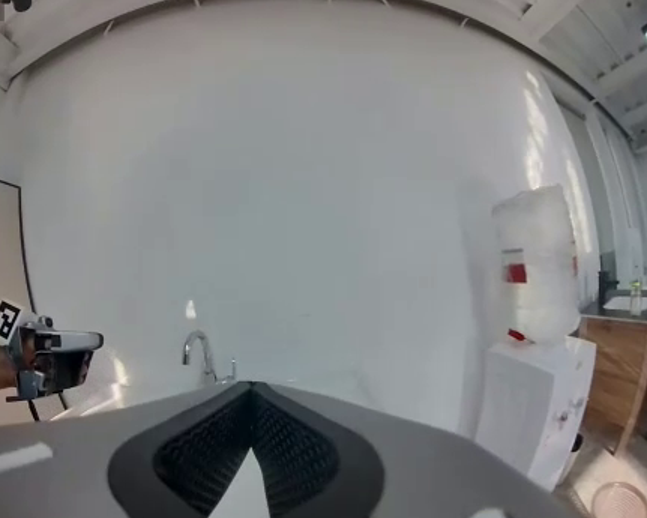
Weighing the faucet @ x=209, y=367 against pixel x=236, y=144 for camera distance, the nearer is the faucet @ x=209, y=367.
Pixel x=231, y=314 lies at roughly 70.2cm from the camera.
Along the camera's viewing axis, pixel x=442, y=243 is 91.4cm out.
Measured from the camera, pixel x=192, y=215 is 69.7cm away.
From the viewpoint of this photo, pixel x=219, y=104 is 75.5cm away.
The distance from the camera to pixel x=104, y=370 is 55.1cm.
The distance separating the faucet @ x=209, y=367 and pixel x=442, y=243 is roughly 97.2cm.
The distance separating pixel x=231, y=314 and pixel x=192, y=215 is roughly 37.8cm.
